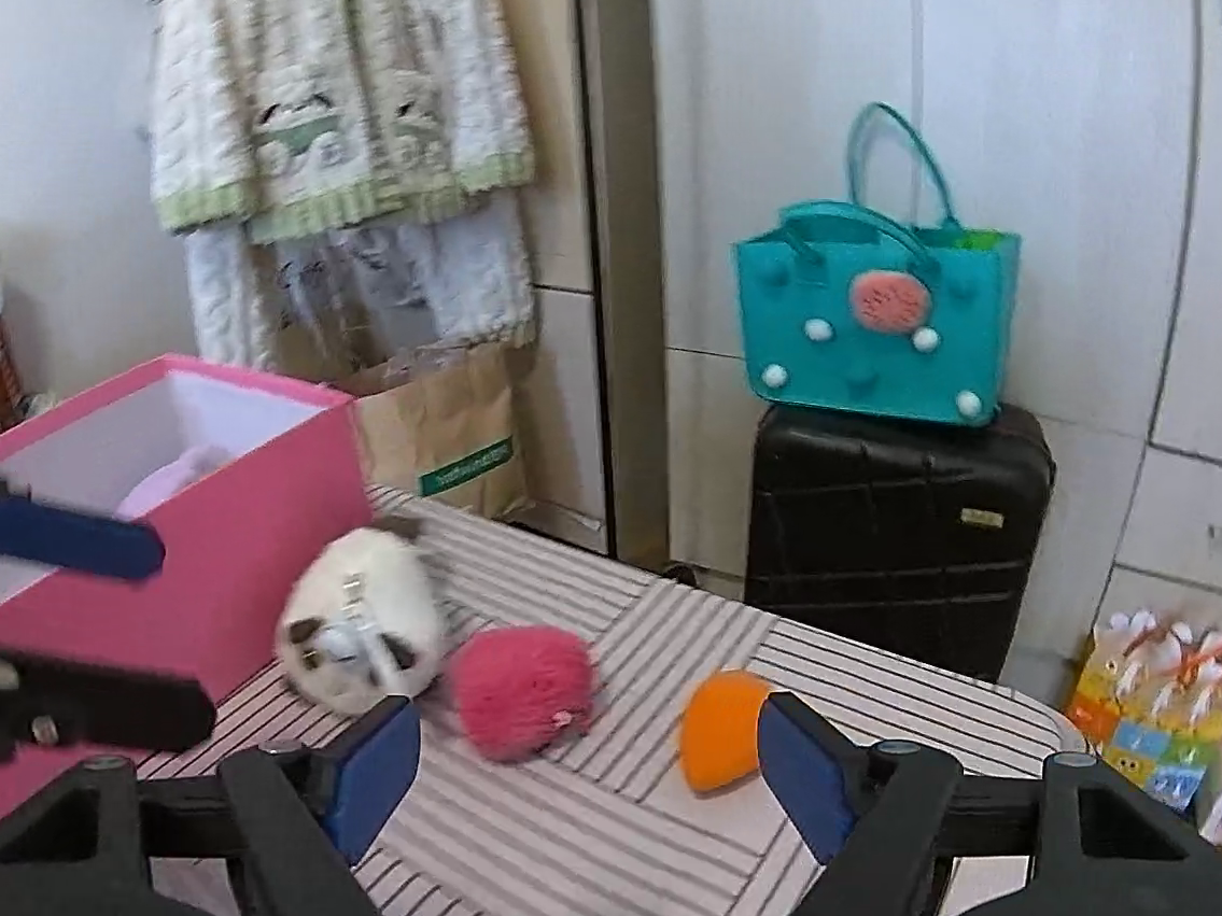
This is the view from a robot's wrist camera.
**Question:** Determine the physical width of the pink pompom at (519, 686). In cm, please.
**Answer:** Side to side, the width of the pink pompom at (519, 686) is about 5.7 centimetres.

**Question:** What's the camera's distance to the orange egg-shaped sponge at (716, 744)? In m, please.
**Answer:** The depth of the orange egg-shaped sponge at (716, 744) is 0.288 metres.

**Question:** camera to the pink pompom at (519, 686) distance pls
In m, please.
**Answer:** The camera is separated from the pink pompom at (519, 686) by 0.311 metres.

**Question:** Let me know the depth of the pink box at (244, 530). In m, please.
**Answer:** The z-distance from the camera to the pink box at (244, 530) is 0.337 metres.

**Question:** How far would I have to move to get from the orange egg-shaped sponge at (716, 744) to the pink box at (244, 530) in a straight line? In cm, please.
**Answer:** From the orange egg-shaped sponge at (716, 744) to the pink box at (244, 530) it is 22.1 centimetres.

